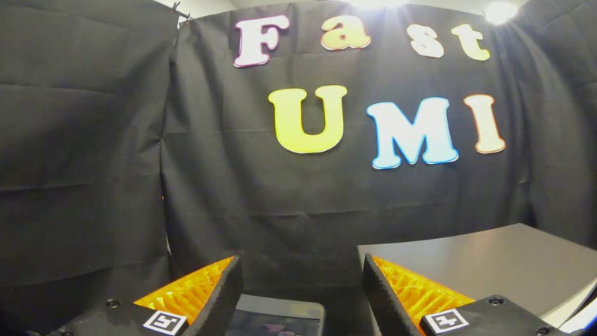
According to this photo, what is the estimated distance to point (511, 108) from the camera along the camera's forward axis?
2.566ft

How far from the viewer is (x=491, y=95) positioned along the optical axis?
2.706 feet

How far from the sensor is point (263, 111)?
39.77 inches

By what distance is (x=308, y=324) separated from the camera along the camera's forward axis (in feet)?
1.36

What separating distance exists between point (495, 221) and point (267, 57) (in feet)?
4.35

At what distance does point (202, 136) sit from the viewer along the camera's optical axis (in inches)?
37.51

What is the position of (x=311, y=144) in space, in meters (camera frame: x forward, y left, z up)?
(0.992, -0.053, 0.108)

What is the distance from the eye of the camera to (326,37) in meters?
1.00

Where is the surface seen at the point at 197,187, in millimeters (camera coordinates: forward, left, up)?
(932, 404, -91)

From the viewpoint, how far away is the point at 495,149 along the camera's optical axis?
2.656 feet

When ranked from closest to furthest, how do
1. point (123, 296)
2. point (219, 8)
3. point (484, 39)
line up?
point (123, 296) → point (484, 39) → point (219, 8)

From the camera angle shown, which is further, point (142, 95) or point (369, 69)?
point (369, 69)

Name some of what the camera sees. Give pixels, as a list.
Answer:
- grey table (497, 263)

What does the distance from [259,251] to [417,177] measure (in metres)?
0.72

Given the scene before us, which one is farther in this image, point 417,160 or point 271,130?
point 271,130

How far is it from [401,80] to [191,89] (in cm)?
91.2

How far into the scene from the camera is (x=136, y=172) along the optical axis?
795mm

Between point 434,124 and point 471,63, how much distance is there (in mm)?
451
